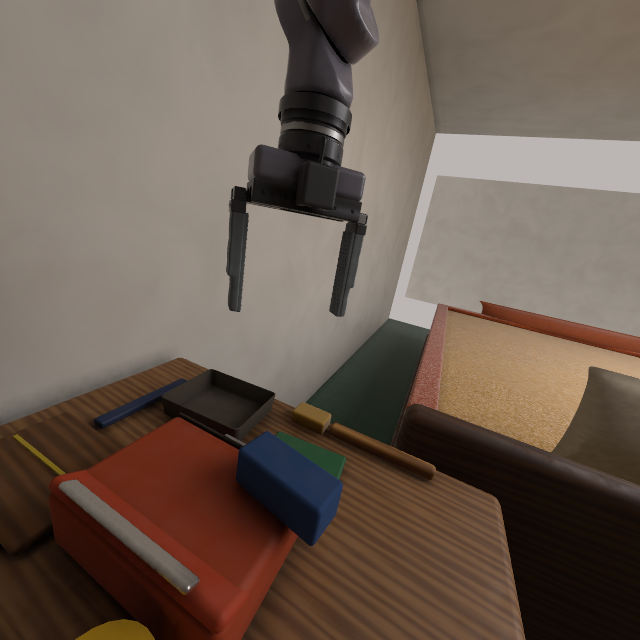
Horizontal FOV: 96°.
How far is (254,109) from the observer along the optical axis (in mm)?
873

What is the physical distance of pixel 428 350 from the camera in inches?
65.37

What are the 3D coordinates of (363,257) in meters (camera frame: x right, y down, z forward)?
(0.365, -0.524, 2.390)

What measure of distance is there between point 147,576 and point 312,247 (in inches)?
53.96

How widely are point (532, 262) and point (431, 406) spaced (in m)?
6.207

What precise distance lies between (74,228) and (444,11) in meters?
2.657

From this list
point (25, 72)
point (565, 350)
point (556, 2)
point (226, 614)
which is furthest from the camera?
point (565, 350)

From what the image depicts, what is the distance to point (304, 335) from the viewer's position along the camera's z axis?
1.712 meters

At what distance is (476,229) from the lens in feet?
19.675

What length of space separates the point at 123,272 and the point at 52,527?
0.488 metres

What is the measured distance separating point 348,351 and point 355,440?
224.7 cm

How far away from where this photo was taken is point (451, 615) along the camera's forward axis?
1.148ft

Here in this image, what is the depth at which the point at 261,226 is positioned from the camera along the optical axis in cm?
105.9

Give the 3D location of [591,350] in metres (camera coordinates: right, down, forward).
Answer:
(2.377, 0.267, 2.493)

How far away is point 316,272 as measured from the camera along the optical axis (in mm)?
1617

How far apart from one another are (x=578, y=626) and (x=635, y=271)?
7.024 m

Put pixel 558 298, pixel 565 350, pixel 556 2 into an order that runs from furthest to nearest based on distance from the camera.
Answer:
pixel 558 298
pixel 565 350
pixel 556 2

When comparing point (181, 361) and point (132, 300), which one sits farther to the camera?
point (181, 361)

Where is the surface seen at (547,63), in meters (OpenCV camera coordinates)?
(1.763, -1.988, 2.208)

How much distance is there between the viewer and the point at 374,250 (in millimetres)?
2655

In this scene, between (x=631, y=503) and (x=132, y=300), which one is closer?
(x=631, y=503)

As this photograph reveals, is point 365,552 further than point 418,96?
No

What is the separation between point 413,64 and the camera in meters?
2.168
